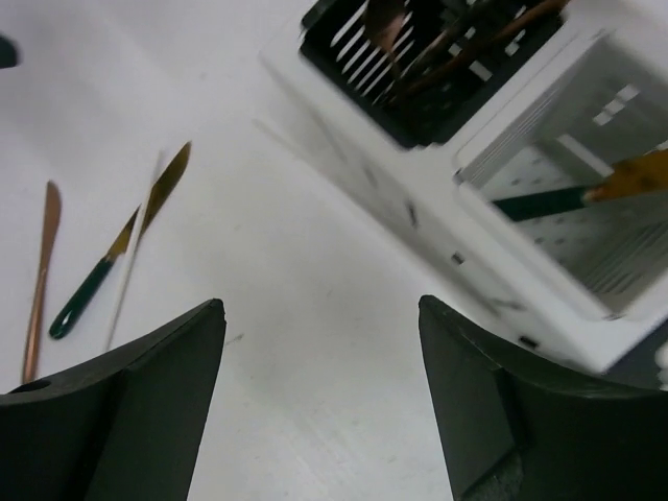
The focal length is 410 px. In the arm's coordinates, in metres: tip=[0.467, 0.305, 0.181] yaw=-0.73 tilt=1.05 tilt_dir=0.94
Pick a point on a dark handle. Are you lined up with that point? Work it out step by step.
Dark handle: pixel (77, 303)
Where the gripper would land if it went straight down: (365, 314)
Gap right in the image ≈ -0.238 m
Gap up in the image ≈ 0.012 m
Image right, in the arm's axes = (cos(yaw), sin(yaw)) = (cos(-0.73), sin(-0.73)) = (0.745, -0.667)
Image up, in the arm's axes = (-sin(yaw), cos(yaw)) = (0.667, 0.745)
Move = gap right * image right + gap up * image up = -0.238 * (0.745, -0.667) + 0.012 * (0.667, 0.745) = (-0.169, 0.168) m
Target = tip + move = (0.467, 0.305) + (-0.169, 0.168) = (0.298, 0.473) m
Length of the move = sqrt((-0.169)^2 + 0.168^2) = 0.238 m
Lined up (within 0.02 m)? 0.238 >= 0.02, so no
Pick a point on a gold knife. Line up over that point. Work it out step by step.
Gold knife: pixel (165, 183)
Where the gripper would land if it went straight down: (365, 314)
Gap right in the image ≈ -0.161 m
Gap up in the image ≈ 0.108 m
Image right, in the arm's axes = (cos(yaw), sin(yaw)) = (cos(-0.73), sin(-0.73)) = (0.745, -0.667)
Image up, in the arm's axes = (-sin(yaw), cos(yaw)) = (0.667, 0.745)
Move = gap right * image right + gap up * image up = -0.161 * (0.745, -0.667) + 0.108 * (0.667, 0.745) = (-0.048, 0.188) m
Target = tip + move = (0.467, 0.305) + (-0.048, 0.188) = (0.419, 0.493) m
Length of the move = sqrt((-0.048)^2 + 0.188^2) = 0.194 m
Lined up before moving (within 0.02 m)? 0.194 >= 0.02, so no
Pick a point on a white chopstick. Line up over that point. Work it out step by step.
White chopstick: pixel (128, 261)
Where the gripper would land if it went straight down: (365, 314)
Gap right in the image ≈ -0.194 m
Gap up in the image ≈ 0.045 m
Image right, in the arm's axes = (cos(yaw), sin(yaw)) = (cos(-0.73), sin(-0.73)) = (0.745, -0.667)
Image up, in the arm's axes = (-sin(yaw), cos(yaw)) = (0.667, 0.745)
Move = gap right * image right + gap up * image up = -0.194 * (0.745, -0.667) + 0.045 * (0.667, 0.745) = (-0.115, 0.163) m
Target = tip + move = (0.467, 0.305) + (-0.115, 0.163) = (0.352, 0.468) m
Length of the move = sqrt((-0.115)^2 + 0.163^2) = 0.199 m
Lined up before moving (within 0.02 m)? 0.199 >= 0.02, so no
